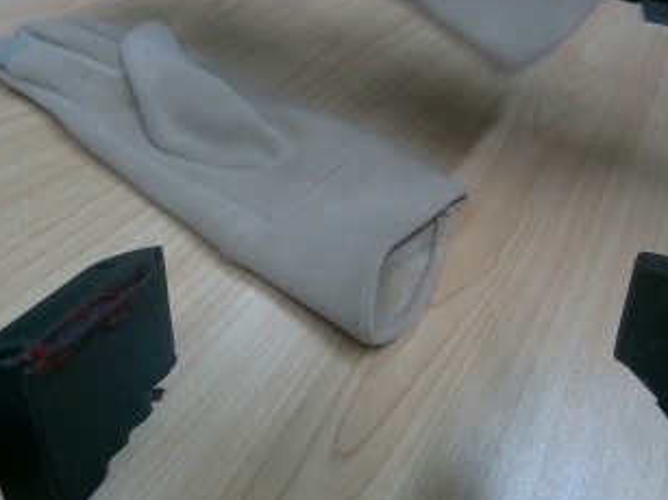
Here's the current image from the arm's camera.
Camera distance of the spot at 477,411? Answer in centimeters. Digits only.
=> 13.2
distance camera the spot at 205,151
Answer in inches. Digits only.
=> 7.9
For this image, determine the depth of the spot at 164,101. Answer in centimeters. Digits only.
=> 20.1
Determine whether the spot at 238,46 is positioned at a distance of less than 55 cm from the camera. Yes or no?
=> yes
